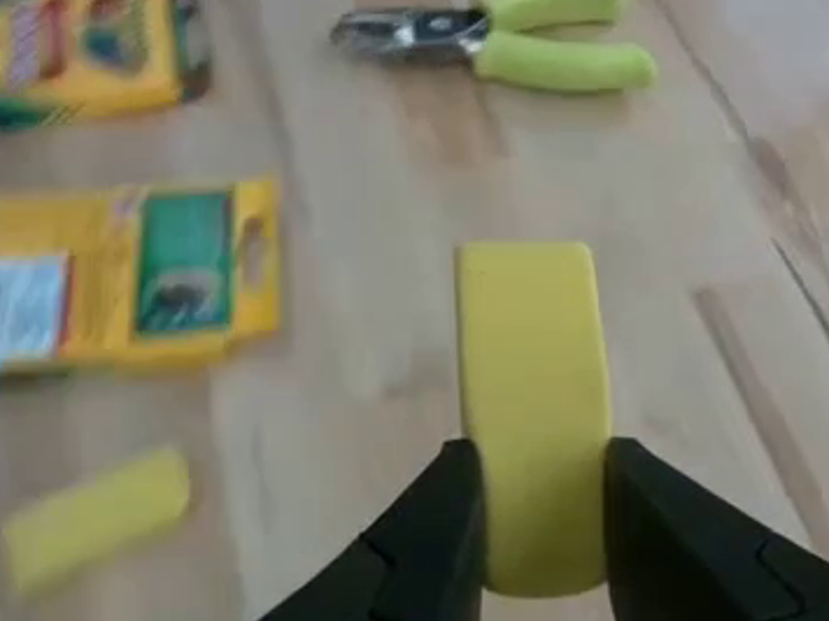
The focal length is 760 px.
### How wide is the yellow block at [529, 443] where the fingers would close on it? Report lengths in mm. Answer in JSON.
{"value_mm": 22}

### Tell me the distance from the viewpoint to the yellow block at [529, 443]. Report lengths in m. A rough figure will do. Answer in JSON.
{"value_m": 0.11}

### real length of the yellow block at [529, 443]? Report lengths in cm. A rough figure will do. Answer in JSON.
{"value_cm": 5}

